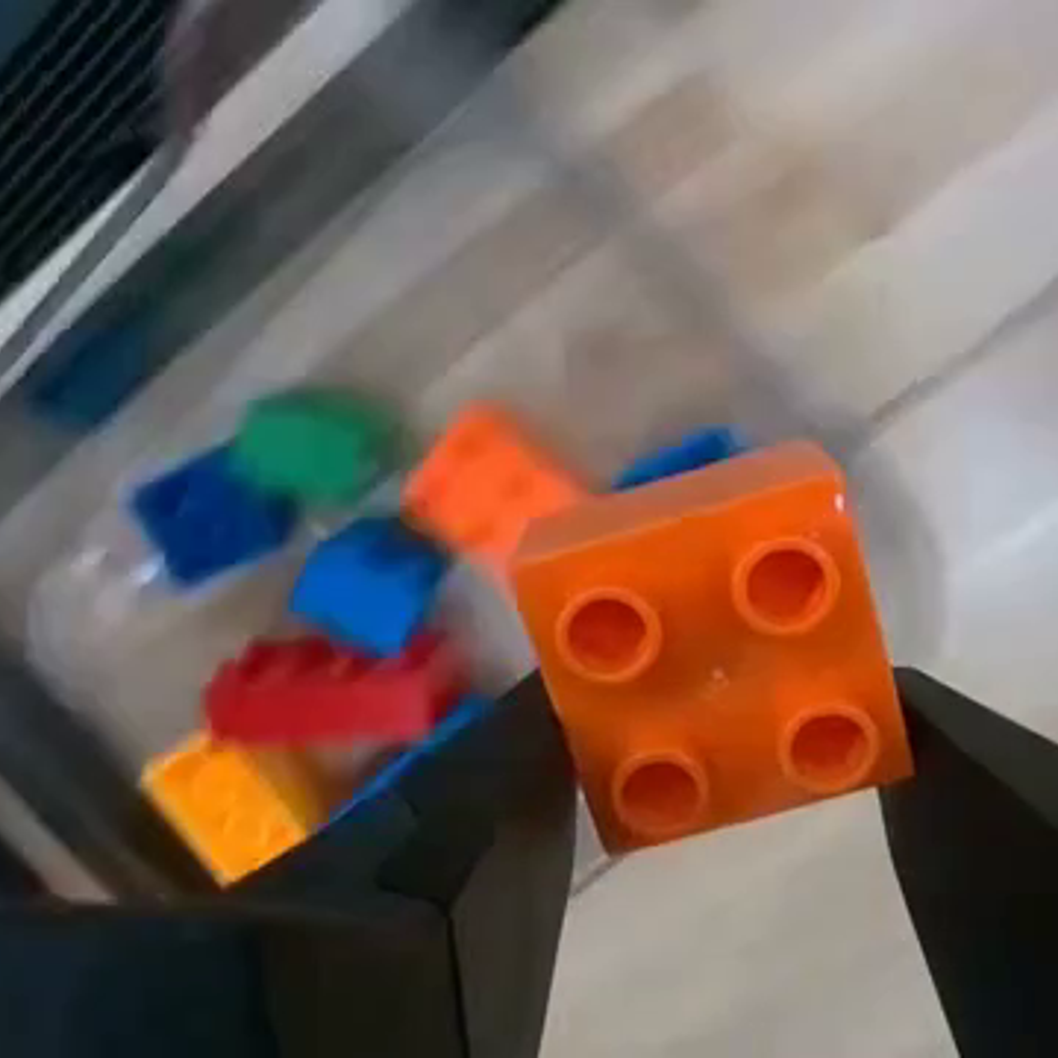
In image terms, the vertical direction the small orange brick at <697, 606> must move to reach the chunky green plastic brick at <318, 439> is up.
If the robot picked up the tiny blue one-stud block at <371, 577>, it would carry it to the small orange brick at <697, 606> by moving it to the right in the frame.
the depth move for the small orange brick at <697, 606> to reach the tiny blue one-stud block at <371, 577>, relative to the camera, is farther
